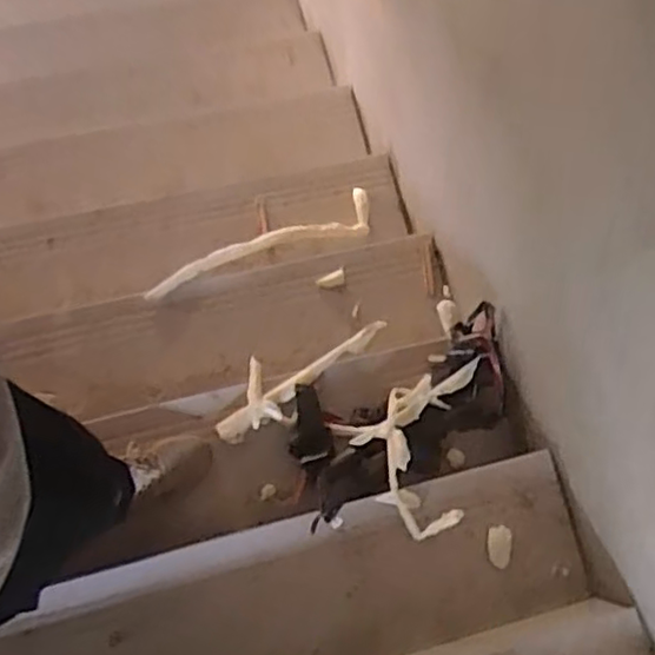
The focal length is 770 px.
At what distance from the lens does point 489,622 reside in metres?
1.287

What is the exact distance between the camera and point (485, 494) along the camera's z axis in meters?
1.346

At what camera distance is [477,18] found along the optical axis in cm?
158.5

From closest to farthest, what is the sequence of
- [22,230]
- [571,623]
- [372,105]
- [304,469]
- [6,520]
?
[6,520]
[571,623]
[304,469]
[22,230]
[372,105]

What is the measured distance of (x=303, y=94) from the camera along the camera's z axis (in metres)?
2.115

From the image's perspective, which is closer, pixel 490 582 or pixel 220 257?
pixel 490 582

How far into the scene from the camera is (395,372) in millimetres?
1541

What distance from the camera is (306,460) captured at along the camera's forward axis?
145.4 centimetres

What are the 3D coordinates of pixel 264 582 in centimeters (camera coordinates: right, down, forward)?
(-10.6, 43.2, 128.7)

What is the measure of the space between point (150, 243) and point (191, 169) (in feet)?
0.881

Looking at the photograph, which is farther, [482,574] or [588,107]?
[588,107]

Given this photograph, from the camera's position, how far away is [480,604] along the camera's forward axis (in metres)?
1.296

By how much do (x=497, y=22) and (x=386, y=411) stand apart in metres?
0.815

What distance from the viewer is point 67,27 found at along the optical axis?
2.281 m

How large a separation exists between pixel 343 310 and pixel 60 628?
0.837 metres

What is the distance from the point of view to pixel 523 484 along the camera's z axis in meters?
1.356

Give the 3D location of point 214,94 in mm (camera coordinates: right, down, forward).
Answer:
(-307, -637, 2131)

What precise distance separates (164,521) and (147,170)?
973 millimetres

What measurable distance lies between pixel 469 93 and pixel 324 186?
402 millimetres

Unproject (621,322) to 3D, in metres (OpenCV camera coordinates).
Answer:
(0.443, -0.008, 1.147)

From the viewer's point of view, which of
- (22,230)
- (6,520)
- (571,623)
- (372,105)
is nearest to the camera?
(6,520)

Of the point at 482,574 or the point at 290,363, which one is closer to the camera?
the point at 482,574

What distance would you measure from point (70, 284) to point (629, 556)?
1.302m
